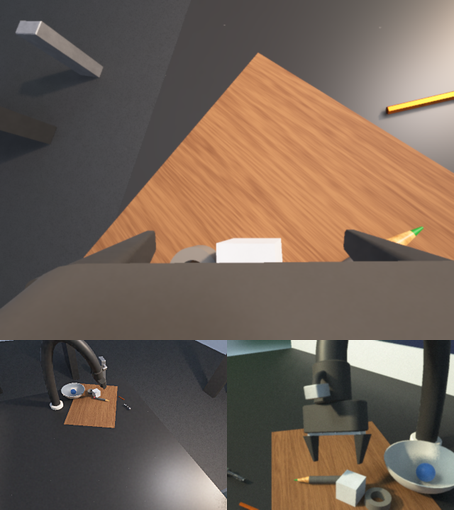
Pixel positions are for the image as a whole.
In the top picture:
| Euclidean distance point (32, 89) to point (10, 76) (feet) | 1.2 |
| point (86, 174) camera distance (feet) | 5.0 |
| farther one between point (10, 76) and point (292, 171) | point (10, 76) |
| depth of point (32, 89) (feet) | 6.1 |
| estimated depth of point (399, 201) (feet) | 0.6 |
